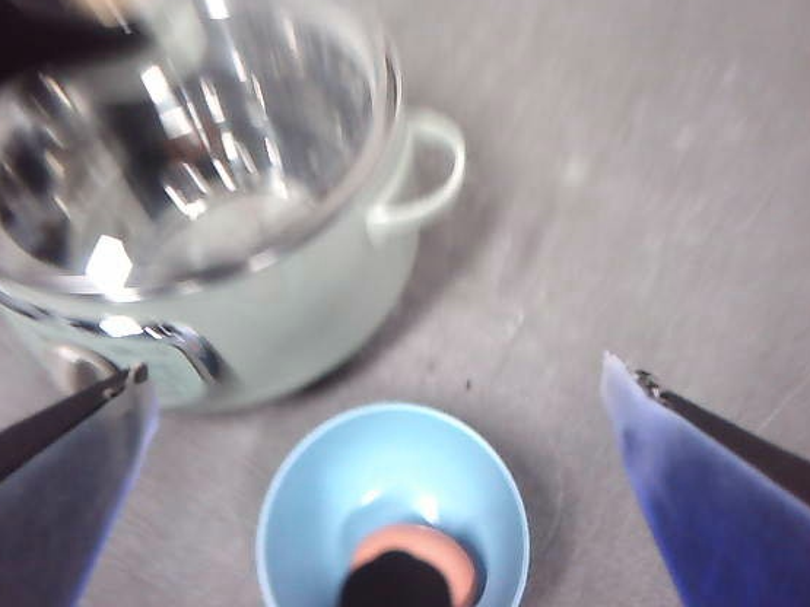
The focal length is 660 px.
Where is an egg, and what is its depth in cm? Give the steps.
Location: (419, 555)
Endpoints: (364, 538), (478, 580)
Apparent span = sqrt((478 - 364)^2 + (580 - 538)^2) = 121 px
Physical span: about 5.5 cm
Depth = focal length * physical span / apparent span = 660 * 5.5 / 121 = 30.0 cm
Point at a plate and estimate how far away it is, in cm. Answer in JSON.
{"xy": [302, 490], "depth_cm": 32.2}
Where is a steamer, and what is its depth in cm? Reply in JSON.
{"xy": [302, 302], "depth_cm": 31.6}
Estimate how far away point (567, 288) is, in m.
0.43
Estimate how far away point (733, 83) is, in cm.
52.7
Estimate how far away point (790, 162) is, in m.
0.47
